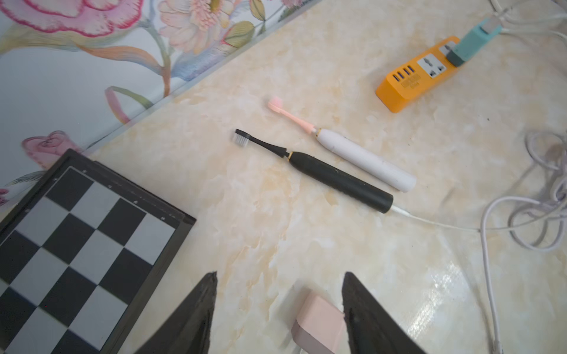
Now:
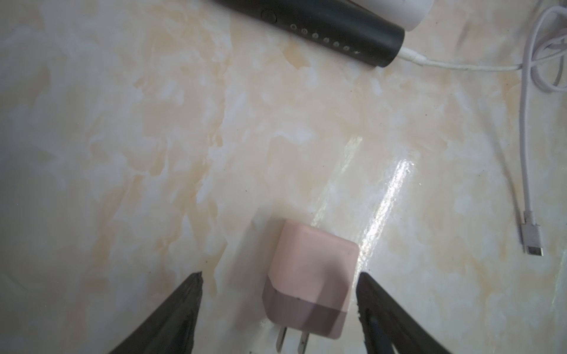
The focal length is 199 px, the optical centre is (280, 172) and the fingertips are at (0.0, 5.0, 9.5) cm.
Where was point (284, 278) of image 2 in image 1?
[304, 321]
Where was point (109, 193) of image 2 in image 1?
[233, 252]
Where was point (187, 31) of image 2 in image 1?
[280, 181]
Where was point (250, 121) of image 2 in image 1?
[301, 229]
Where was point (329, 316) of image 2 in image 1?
[325, 351]
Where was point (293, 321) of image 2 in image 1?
[305, 346]
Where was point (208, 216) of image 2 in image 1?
[272, 276]
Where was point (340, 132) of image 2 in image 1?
[351, 246]
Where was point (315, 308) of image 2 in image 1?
[318, 343]
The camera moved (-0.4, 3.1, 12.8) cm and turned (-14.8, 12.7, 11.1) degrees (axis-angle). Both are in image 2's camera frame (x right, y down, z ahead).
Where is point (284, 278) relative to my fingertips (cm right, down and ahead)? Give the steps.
Match in image 1: (304, 321)
Lens distortion: small, but non-square pixels can throw off triangulation
Depth ~ 9.6 cm
Right of the camera ~ 0.2 cm
Down from the camera ~ 4.8 cm
Offset = (right, down, depth) - fingertips = (0.2, 4.8, 9.6) - (0.0, 5.0, 9.5) = (0.2, -0.2, 0.1) cm
Would the fingertips close on that exact spot? yes
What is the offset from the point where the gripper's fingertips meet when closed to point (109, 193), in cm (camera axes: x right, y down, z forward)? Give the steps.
Match in image 1: (233, 252)
Lens distortion: small
Without the rotation = (233, 252) rotated by (14.8, -12.7, -11.1) degrees = (201, 212)
Disparity in x = 201 - 109 = 92 px
Pixels from centre = 201 - 280 = -79 px
Depth = (focal length * move right - pixels from centre * move ahead) / disparity = (199 * (-0.4) - (-79) * 12.8) / 92 = (-79.6 - (-1011.2)) / 92 = 931.6 / 92 = 10.1 cm
Right of the camera = (x - centre x) * depth / focal length = (109 - 280) * 10.1 / 199 = -8.7 cm
Down from the camera = (y - centre y) * depth / focal length = (193 - 172) * 10.1 / 199 = 1.1 cm
Offset = (right, down, depth) - fingertips = (-8.7, 1.1, 10.1) - (0.0, 5.0, 9.5) = (-8.7, -3.9, 0.6) cm
Would the fingertips close on that exact spot? no
